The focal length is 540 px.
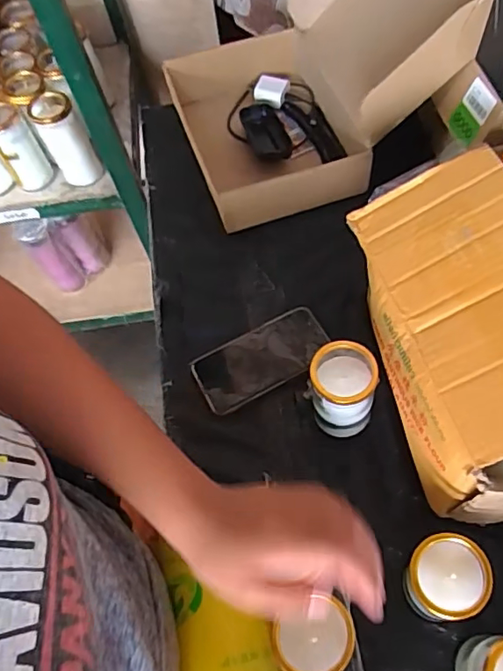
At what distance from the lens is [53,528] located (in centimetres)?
23.5

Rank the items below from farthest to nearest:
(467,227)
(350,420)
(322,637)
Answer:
(350,420) > (467,227) > (322,637)

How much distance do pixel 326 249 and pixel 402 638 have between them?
0.458m

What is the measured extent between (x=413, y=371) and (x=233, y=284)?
30.8 centimetres

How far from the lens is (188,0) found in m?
1.170

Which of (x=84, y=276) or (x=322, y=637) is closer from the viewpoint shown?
(x=322, y=637)

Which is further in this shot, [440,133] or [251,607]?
[440,133]

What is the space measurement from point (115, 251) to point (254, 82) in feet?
2.284

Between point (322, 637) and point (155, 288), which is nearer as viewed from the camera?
point (322, 637)

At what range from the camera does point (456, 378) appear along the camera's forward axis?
1.419 feet

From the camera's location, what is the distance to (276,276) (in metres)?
0.701

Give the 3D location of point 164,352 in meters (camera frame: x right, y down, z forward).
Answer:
(-0.102, 0.022, 0.659)

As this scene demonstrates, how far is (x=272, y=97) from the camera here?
0.837 meters

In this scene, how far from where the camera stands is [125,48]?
3.926ft

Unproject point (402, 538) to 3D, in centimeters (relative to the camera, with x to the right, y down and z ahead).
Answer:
(15.4, 20.7, 52.2)

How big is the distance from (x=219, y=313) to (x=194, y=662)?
0.388 m

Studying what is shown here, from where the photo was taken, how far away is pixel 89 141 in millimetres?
969

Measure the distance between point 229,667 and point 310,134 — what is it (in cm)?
69.0

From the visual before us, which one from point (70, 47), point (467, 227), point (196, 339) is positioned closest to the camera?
point (467, 227)

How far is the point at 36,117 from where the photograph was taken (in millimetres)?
919

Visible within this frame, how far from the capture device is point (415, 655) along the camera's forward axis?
18.53 inches

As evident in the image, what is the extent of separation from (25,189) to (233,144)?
16.53 inches

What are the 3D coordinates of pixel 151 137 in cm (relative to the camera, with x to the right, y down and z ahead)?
(-14.3, -28.9, 83.0)
